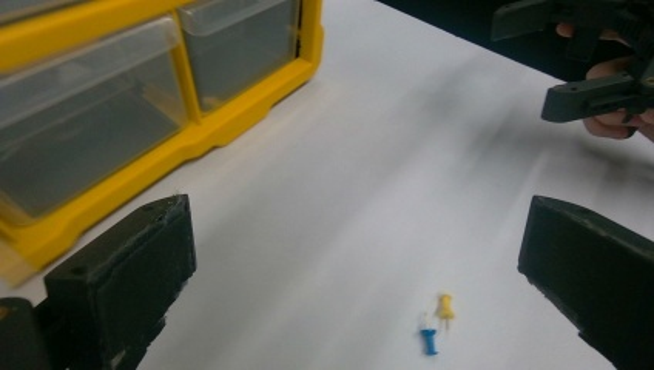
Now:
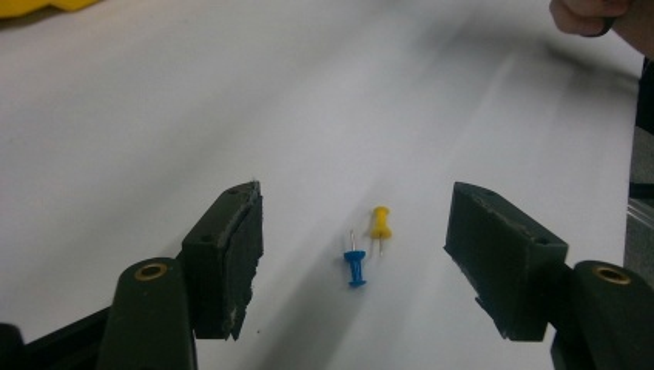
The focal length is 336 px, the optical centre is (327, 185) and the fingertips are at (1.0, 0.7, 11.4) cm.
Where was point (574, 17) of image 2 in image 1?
[603, 127]
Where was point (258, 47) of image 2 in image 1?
[346, 162]
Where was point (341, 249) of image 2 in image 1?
[417, 326]
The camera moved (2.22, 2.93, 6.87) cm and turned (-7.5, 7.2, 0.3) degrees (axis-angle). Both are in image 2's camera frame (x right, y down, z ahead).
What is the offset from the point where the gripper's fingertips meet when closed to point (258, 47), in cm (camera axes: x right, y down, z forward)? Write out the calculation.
In image 1: (346, 162)
Lens distortion: small
With the camera's turn undone = (346, 162) rotated by (7.5, -7.2, -0.3) degrees = (303, 117)
Disparity in y = 117 - 47 = 70 px
Pixels from centre = 117 - 185 = -68 px
Depth = (focal length · move down - pixels from centre · move ahead) / disparity = (336 · 2.93 - (-68) · 6.87) / 70 = (984.48 - (-467.16)) / 70 = 1451.64 / 70 = 20.7 cm
Right of the camera = (x - centre x) · depth / focal length = (258 - 327) · 20.7 / 336 = -4.3 cm
Down from the camera = (y - centre y) · depth / focal length = (47 - 185) · 20.7 / 336 = -8.5 cm
Offset = (right, down, depth) - fingertips = (-4.3, -8.5, 20.7) - (1.0, 0.7, 11.4) = (-5.3, -9.2, 9.3) cm
Between the fingers? no
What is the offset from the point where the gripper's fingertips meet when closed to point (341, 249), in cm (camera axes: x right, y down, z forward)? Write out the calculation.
In image 1: (417, 326)
Lens distortion: small
With the camera's turn undone = (417, 326) rotated by (7.5, -7.2, -0.3) degrees = (371, 274)
Disparity in x = 371 - 341 = 30 px
Pixels from centre = 371 - 327 = 44 px
Depth = (focal length · move right - pixels from centre · move ahead) / disparity = (336 · 2.22 - 44 · 6.87) / 30 = (745.92 - 302.28) / 30 = 443.64 / 30 = 14.8 cm
Right of the camera = (x - centre x) · depth / focal length = (341 - 327) · 14.8 / 336 = 0.6 cm
Down from the camera = (y - centre y) · depth / focal length = (249 - 185) · 14.8 / 336 = 2.8 cm
Offset = (right, down, depth) - fingertips = (0.6, 2.8, 14.8) - (1.0, 0.7, 11.4) = (-0.4, 2.1, 3.4) cm
Between the fingers? no
